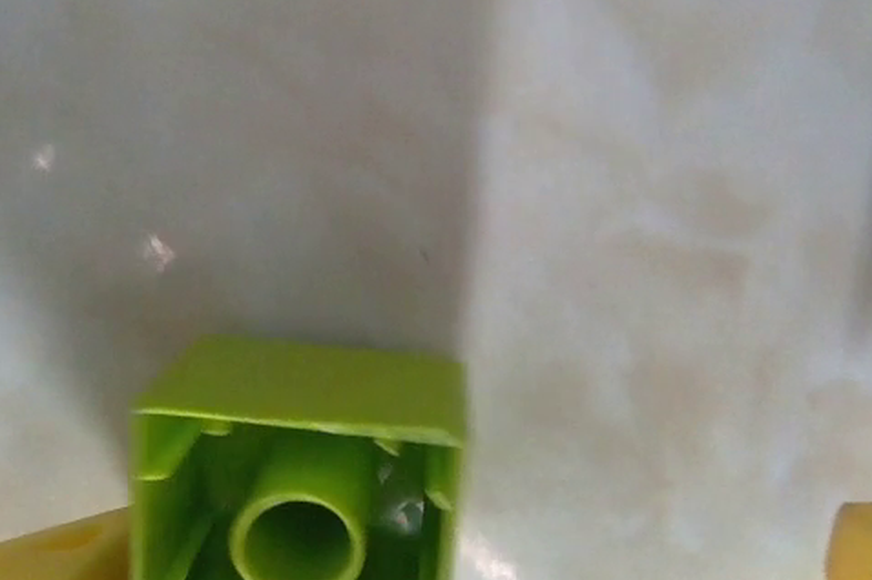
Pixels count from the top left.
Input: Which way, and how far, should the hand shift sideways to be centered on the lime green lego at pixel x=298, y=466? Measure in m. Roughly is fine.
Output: 0.02 meters left
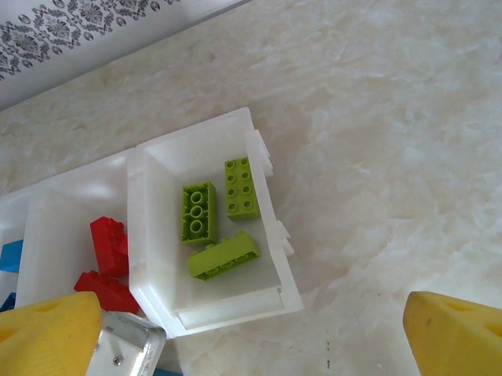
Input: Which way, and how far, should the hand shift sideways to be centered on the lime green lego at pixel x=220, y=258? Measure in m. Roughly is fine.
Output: 0.03 meters left
